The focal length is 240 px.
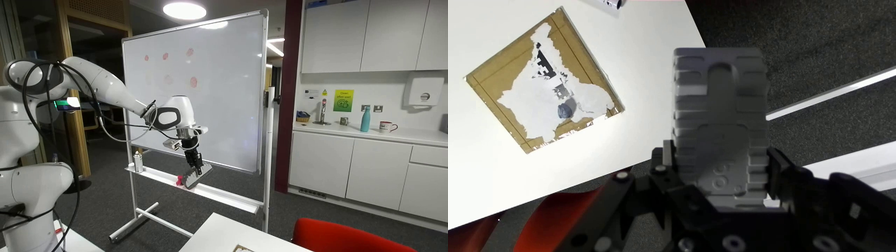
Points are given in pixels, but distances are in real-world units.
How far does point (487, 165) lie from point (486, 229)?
47.5cm

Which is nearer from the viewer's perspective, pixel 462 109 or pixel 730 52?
pixel 730 52

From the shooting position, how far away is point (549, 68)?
465mm

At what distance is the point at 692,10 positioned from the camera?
1.044 m

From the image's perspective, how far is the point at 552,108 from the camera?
50.7 cm

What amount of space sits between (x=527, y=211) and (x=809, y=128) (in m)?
1.968

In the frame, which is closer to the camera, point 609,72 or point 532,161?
point 609,72

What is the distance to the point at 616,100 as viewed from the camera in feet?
1.544

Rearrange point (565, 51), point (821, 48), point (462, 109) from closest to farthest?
point (565, 51), point (462, 109), point (821, 48)

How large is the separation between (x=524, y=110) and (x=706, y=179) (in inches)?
20.22

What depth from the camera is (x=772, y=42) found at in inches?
40.95

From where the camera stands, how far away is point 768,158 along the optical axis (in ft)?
0.457

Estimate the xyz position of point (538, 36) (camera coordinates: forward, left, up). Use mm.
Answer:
(441, 239, 164)

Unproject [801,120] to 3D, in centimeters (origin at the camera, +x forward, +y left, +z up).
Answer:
(117.0, -65.1, 2.5)

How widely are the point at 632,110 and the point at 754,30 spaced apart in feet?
2.647

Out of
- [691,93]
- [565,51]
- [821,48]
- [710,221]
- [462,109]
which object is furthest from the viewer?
[821,48]

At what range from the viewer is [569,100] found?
490mm

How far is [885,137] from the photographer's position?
113.2 cm

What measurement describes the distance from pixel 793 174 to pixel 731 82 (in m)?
0.060

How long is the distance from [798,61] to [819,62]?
0.087m

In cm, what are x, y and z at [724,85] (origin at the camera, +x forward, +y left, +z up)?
(13.9, -3.3, 2.3)

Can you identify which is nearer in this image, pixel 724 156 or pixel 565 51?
pixel 724 156

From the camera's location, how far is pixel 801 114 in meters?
1.157
